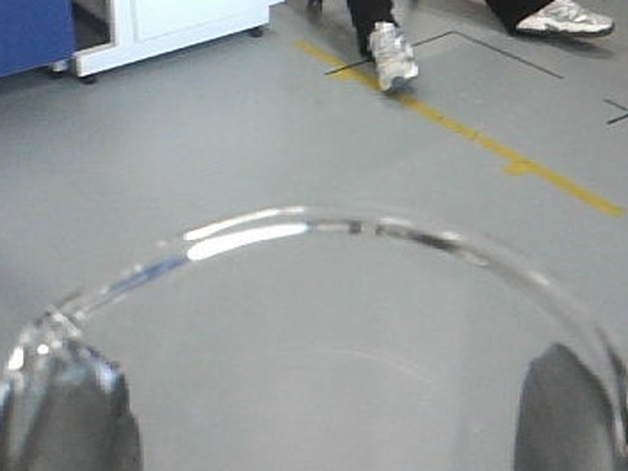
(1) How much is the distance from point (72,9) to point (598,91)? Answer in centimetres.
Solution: It comes to 144.4 cm.
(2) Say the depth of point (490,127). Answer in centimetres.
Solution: 225.3 cm, roughly.
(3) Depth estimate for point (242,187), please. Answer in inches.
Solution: Roughly 77.7 in.
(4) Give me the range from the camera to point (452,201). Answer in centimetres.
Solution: About 196.4 cm.
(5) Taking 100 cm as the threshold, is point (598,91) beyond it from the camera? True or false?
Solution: true
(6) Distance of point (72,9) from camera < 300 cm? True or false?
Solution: true
